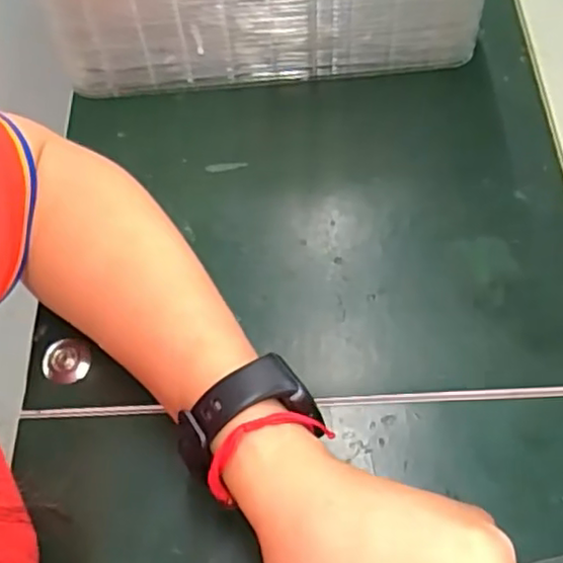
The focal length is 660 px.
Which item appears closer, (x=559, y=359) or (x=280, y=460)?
(x=280, y=460)

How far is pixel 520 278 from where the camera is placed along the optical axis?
358mm

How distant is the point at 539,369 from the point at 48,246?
0.798ft

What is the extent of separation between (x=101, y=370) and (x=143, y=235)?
8.8 cm

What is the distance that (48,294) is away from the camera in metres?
0.323

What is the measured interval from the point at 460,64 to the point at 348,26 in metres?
0.080

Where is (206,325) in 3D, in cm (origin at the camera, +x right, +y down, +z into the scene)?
(-3.0, 1.9, 26.8)

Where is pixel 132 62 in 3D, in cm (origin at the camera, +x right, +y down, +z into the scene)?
(-9.2, -13.4, 42.7)

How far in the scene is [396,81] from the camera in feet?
1.448

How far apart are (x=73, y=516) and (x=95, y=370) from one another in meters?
0.074

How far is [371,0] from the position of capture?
0.405m

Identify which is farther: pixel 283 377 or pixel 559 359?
pixel 559 359

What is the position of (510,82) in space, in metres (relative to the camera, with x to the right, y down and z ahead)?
(0.146, -0.124, 0.433)

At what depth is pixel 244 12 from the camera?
1.326 feet

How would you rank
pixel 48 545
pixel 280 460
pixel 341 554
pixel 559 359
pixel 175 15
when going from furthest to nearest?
1. pixel 175 15
2. pixel 559 359
3. pixel 48 545
4. pixel 280 460
5. pixel 341 554

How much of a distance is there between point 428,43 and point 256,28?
0.108m

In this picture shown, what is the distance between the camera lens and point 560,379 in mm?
326

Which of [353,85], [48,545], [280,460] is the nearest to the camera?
[280,460]

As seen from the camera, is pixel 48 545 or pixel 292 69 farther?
pixel 292 69

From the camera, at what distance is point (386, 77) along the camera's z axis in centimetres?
44.2

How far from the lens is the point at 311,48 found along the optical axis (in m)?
0.428

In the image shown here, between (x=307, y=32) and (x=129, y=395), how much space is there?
24.3cm

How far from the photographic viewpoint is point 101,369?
1.115 feet
